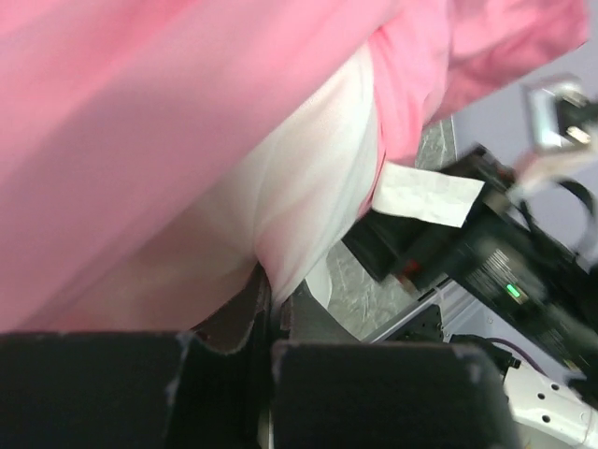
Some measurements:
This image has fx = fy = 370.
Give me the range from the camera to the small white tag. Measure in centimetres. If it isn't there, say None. approx. 20.6 cm
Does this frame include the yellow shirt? no
